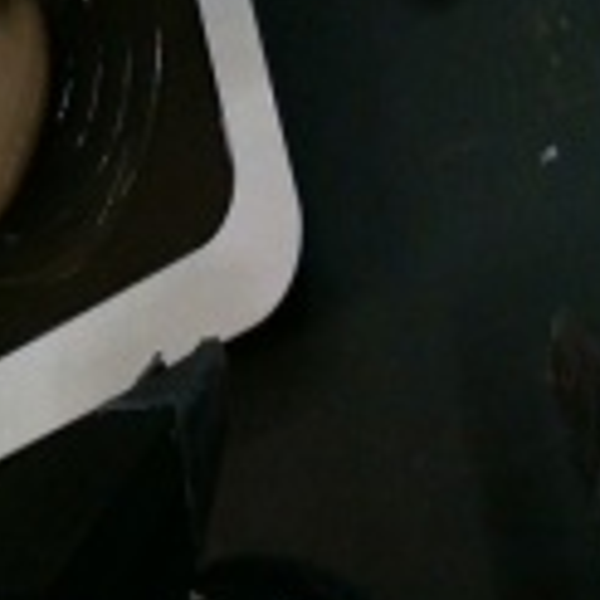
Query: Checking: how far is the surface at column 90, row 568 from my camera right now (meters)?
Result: roughly 0.086 meters
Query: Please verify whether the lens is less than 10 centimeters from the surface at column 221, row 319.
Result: no
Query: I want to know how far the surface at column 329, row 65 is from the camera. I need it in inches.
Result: roughly 8.9 inches
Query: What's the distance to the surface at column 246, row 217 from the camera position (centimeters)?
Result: roughly 19.7 centimeters
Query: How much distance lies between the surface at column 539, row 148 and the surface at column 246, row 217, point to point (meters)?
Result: roughly 0.079 meters
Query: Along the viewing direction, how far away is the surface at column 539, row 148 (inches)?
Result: roughly 7.9 inches
